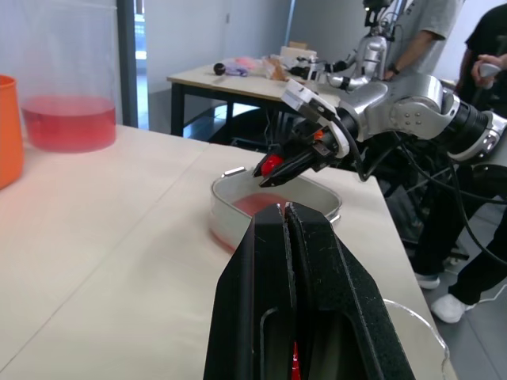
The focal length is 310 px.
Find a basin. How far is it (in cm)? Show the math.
Position in the image: (226, 208)
Edge pixels: (210, 215), (325, 186)
Span in pixels = sqrt((325 - 210)**2 + (215 - 186)**2) = 119 px
Actual span ~ 14.8 cm
Depth = focal length * actual span / span in pixels = 310 * 14.8 / 119 = 38.6 cm
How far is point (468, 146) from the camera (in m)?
0.35
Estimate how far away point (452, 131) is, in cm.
34.2
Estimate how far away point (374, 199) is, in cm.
57.9
